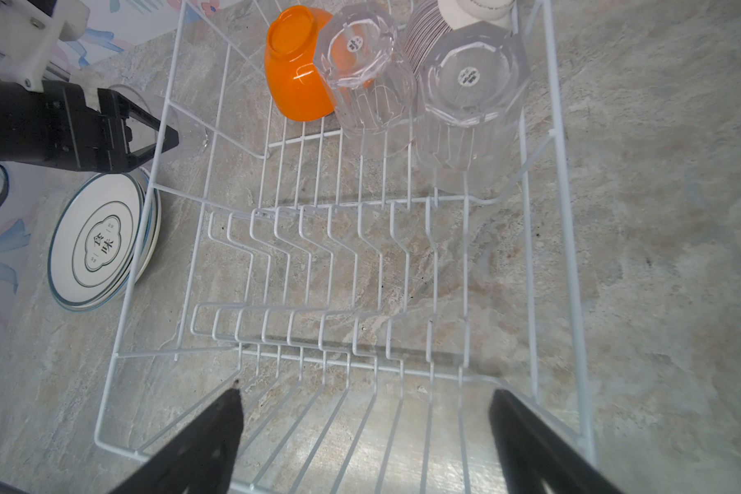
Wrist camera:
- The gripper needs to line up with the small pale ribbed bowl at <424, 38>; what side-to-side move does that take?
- right 0.054 metres
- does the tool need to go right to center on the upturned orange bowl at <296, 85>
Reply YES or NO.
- NO
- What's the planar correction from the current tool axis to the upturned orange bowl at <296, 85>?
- left 0.070 metres, up 0.099 metres
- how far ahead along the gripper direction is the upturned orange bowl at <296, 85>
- around 0.272 metres
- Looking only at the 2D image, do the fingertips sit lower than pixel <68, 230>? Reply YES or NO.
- YES
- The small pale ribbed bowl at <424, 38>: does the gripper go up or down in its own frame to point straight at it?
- up
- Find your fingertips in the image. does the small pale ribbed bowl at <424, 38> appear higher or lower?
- higher
